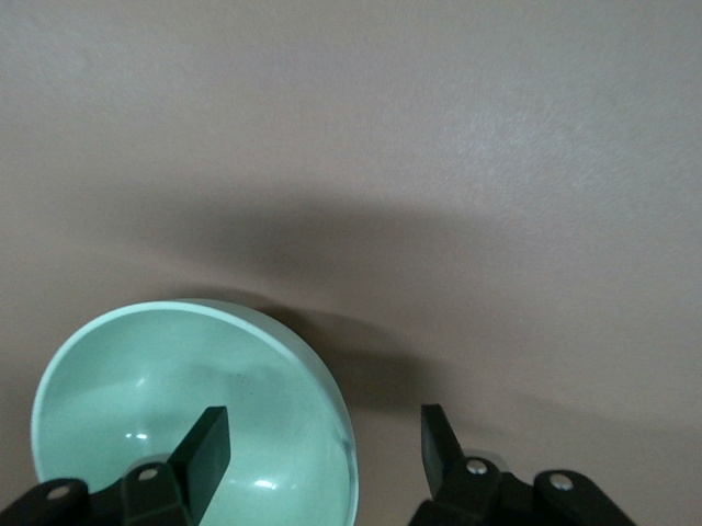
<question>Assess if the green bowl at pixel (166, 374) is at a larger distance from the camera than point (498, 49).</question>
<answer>Yes</answer>
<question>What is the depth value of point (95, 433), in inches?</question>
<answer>Somewhere near 7.7 in.</answer>
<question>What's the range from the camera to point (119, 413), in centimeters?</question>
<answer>I'd say 20.1 cm.</answer>
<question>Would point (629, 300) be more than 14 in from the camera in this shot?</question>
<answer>No</answer>
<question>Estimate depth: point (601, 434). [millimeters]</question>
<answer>188 mm, roughly.</answer>
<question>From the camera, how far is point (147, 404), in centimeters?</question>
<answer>Close to 20.7 cm.</answer>
